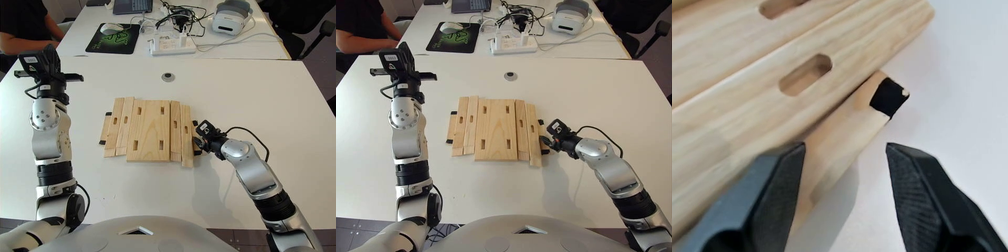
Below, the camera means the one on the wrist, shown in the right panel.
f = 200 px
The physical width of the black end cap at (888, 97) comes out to 0.016 meters.
